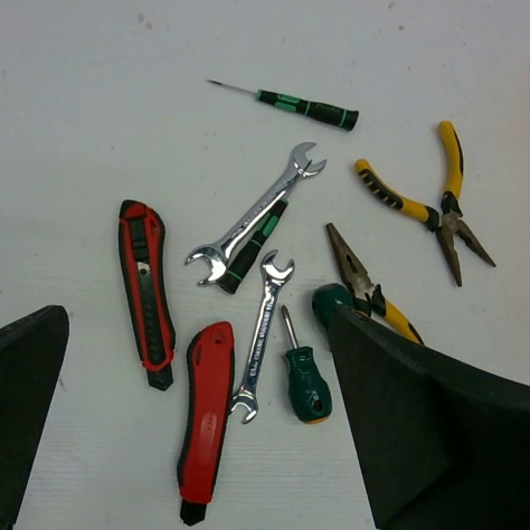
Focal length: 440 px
What is the projected distance from the fingertips to the thin green-black screwdriver at (295,103) along the approach direction?
(a) 7.9 inches
(b) 11.7 inches
(c) 5.3 inches
b
What is the projected distance from the fingertips to the stubby green screwdriver at (306,381) along the approach direction?
(a) 1.8 inches
(b) 3.9 inches
(c) 2.6 inches
(d) 5.7 inches
c
Tell me whether the thin green-black screwdriver at (295,103) is left or right of the end effector.
(a) left
(b) right
b
